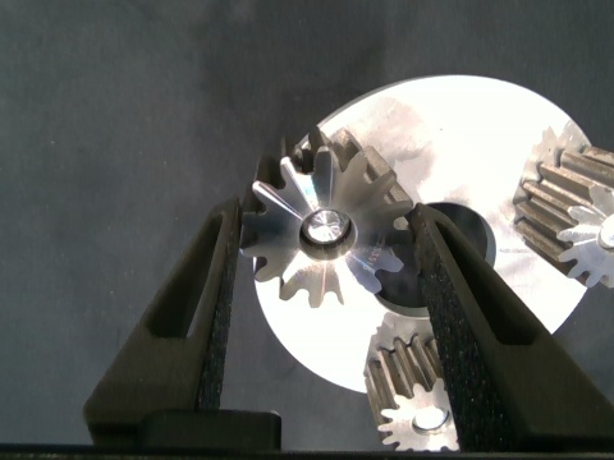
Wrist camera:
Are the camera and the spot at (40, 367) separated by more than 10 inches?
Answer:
Nope.
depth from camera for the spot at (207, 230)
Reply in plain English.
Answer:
4.0 inches.
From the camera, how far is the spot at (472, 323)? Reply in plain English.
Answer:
The spot at (472, 323) sits about 3.3 inches away.
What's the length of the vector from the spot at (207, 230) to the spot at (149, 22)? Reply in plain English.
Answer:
My estimate is 2.9 inches.
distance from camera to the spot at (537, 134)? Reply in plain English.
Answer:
Its depth is about 5.6 inches.
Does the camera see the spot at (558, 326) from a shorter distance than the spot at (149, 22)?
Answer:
Nope.
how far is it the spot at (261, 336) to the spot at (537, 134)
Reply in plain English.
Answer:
Approximately 5.1 inches.
